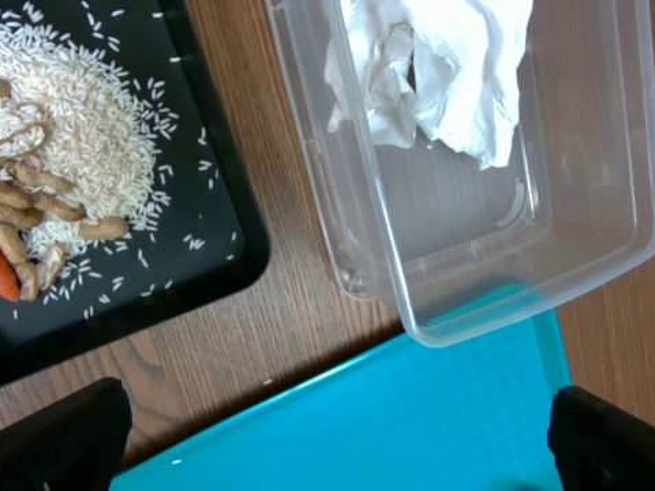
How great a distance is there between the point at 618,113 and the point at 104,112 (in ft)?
1.01

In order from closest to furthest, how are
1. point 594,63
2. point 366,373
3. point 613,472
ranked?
point 613,472 < point 594,63 < point 366,373

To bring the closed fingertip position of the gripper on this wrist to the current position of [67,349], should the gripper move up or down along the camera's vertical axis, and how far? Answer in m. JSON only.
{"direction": "down", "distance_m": 0.027}

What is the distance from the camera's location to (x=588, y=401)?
3.23 inches

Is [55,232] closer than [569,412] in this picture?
No

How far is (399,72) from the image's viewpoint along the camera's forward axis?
0.25m

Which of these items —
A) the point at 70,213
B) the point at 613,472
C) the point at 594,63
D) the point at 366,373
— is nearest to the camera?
the point at 613,472

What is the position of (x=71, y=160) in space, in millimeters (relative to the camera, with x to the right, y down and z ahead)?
(-139, -46, 244)

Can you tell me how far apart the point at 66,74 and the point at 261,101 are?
4.29 inches

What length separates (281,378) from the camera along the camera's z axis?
12.38 inches

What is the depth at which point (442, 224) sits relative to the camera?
333 millimetres

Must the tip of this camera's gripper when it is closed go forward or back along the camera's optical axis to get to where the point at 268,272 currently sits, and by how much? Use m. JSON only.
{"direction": "forward", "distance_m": 0.207}

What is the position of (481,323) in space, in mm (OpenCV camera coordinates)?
(83, 43, 237)

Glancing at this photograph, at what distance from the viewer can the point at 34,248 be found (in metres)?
0.25

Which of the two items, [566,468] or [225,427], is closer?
[566,468]

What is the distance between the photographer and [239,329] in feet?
0.99

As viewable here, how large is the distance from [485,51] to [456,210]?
122mm

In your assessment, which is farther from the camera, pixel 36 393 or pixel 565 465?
pixel 36 393

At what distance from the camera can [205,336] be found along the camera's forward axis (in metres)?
0.29

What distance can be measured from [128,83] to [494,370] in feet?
1.12

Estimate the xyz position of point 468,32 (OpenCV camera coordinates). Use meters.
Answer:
(0.077, -0.117, 0.240)

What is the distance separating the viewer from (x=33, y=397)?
26.9cm

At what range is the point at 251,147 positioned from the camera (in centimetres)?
28.9

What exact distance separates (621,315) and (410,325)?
30.6cm

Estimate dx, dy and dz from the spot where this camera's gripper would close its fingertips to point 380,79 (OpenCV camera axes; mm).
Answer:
(28, -130, 160)

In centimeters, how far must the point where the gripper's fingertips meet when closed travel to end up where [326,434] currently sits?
25.5

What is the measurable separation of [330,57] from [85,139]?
14.3cm
